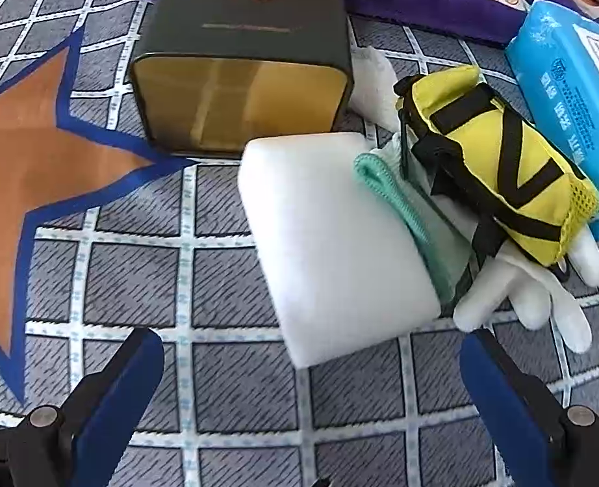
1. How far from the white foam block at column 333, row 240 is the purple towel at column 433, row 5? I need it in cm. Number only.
18.2
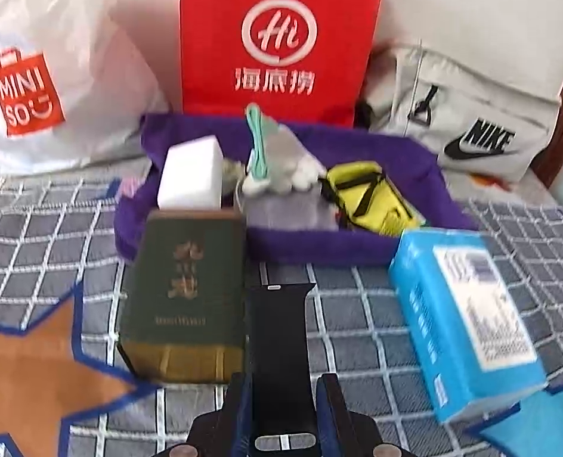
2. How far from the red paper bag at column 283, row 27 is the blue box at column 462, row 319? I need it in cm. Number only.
35.3
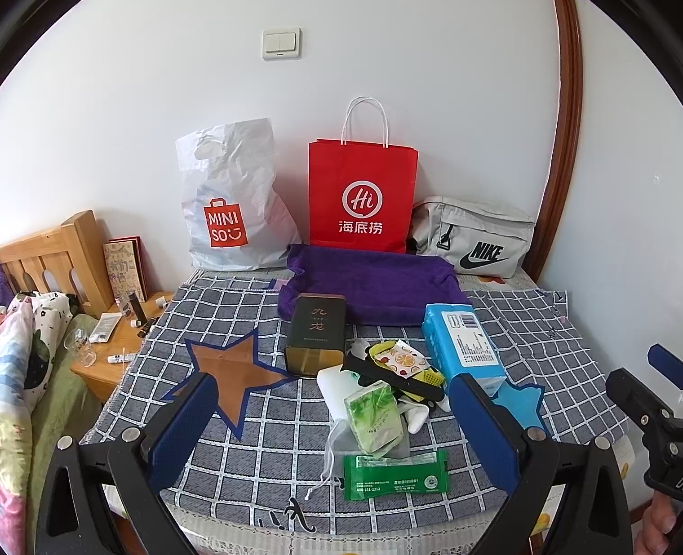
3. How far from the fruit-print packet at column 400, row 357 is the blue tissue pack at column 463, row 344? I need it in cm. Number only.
9.8
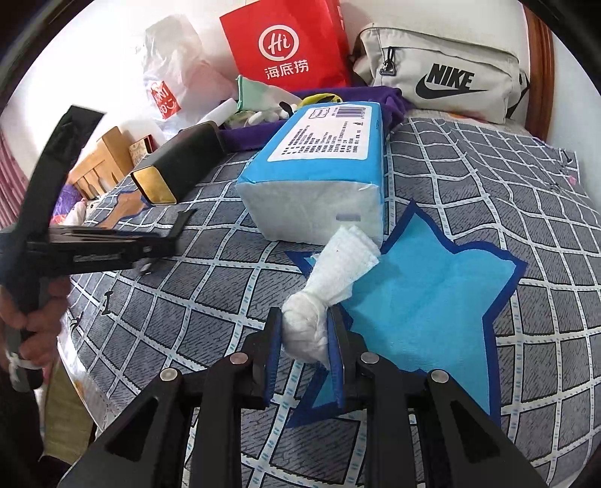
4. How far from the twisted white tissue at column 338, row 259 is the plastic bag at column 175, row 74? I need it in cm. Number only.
51.4
